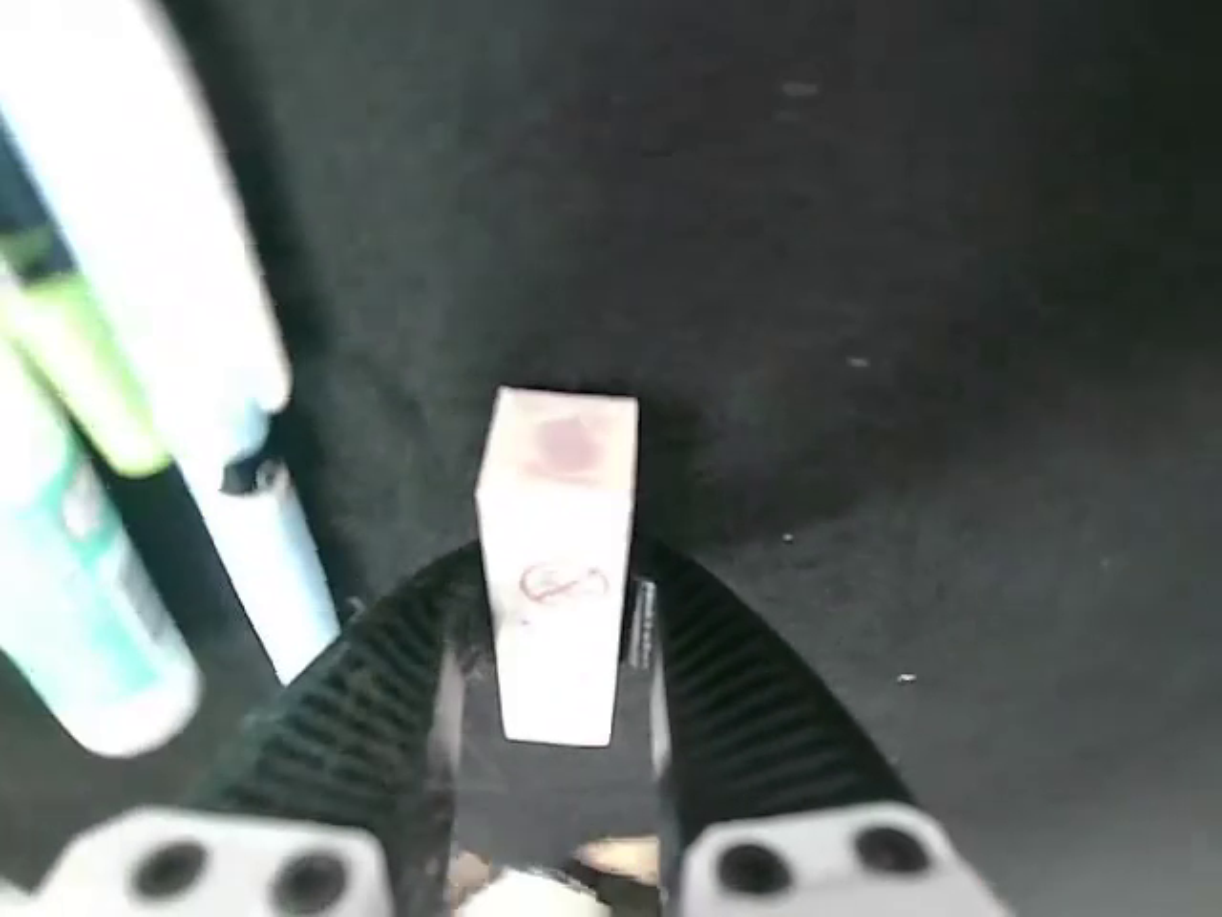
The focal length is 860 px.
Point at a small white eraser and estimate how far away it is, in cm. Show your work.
Pixel: (556, 564)
Edges: (483, 562), (626, 574)
Apparent size = sqrt((626 - 483)**2 + (574 - 562)**2) = 144 px
Actual size ~ 1.8 cm
Depth = focal length * actual size / apparent size = 860 * 1.8 / 144 = 10.8 cm
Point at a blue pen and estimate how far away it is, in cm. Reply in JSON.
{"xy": [163, 249], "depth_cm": 8.3}
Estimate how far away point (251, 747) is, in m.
0.089
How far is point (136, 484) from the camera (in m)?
0.116
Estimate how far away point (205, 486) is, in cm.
10.7
